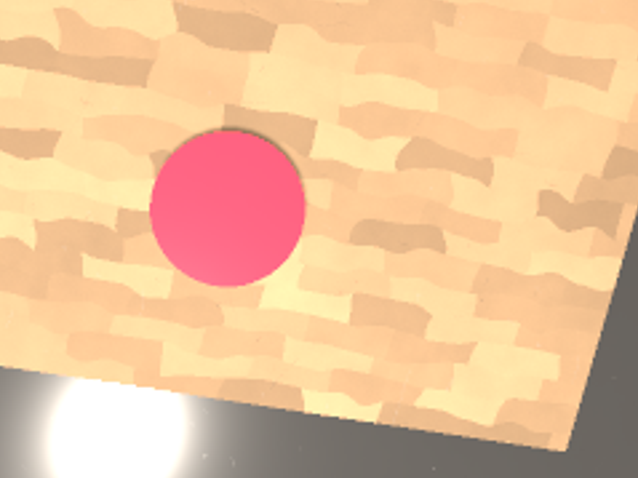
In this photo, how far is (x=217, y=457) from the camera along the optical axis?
13.98 inches

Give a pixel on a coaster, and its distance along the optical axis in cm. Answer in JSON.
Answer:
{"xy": [228, 209], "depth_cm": 33.0}

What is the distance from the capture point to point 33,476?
13.19 inches

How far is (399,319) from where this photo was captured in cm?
36.2

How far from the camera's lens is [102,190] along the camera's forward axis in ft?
1.048

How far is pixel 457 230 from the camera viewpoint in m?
0.361
